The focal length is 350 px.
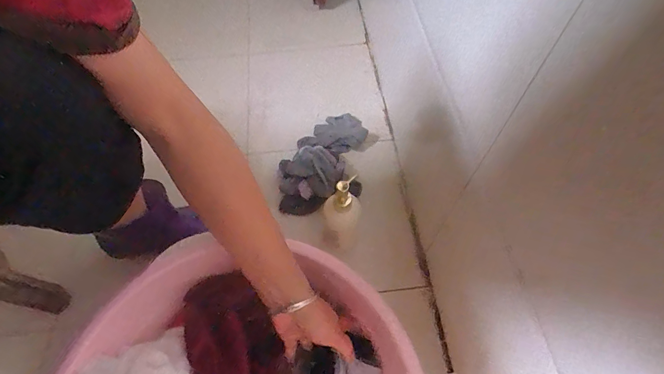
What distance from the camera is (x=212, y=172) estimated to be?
0.336 meters

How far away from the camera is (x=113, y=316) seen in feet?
1.365

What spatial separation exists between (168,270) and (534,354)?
408mm

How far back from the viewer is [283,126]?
0.729 m

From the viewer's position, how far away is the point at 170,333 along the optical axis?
17.51 inches

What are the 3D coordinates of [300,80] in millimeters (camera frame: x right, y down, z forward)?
(-75, -253, 822)

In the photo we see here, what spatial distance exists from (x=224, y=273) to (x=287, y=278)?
0.482 ft

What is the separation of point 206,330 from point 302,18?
2.541ft

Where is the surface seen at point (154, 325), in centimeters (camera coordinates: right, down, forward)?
(-22.6, 17.7, 44.1)

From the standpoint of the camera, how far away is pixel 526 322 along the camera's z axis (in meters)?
0.292

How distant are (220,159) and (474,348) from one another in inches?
14.27

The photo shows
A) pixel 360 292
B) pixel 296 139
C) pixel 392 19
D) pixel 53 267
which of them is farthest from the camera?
pixel 392 19

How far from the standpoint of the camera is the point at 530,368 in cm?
29.3

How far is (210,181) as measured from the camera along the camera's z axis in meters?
0.339

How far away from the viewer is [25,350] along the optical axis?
507 millimetres

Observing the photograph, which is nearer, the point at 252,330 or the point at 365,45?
the point at 252,330

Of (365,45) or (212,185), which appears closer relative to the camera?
(212,185)

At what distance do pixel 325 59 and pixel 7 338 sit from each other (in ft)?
2.552

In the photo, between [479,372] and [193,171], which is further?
[479,372]

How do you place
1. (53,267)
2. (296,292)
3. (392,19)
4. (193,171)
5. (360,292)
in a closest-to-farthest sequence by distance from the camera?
(193,171) → (296,292) → (360,292) → (53,267) → (392,19)

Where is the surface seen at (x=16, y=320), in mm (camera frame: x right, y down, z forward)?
(-473, 200, 519)

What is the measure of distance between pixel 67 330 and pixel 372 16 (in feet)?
3.043

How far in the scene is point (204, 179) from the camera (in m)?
0.338
